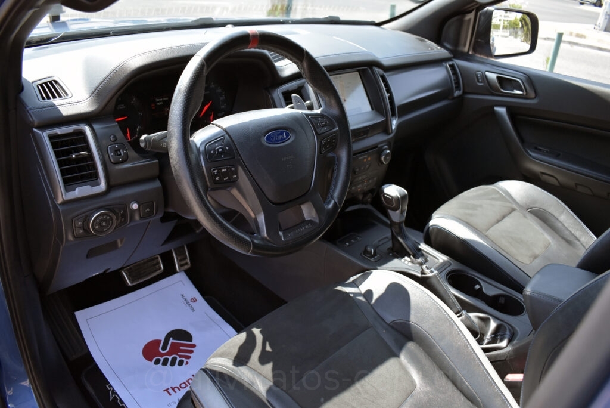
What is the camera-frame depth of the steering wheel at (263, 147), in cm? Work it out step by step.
Edge pixels: (258, 30), (258, 256)
Physical size across the view: about 38.8 cm
Apparent size = 256 - 30 = 226 px
Focal length: about 460 px
Distance from the camera = focal length * physical size / apparent size = 460 * 38.8 / 226 = 79.0 cm
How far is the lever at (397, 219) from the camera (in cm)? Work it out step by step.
Edge pixels: (391, 183), (415, 263)
Physical size across the view: about 20.0 cm
Apparent size = sqrt((415 - 391)^2 + (263 - 183)^2) = 84 px
Distance from the camera = focal length * physical size / apparent size = 460 * 20.0 / 84 = 109.5 cm
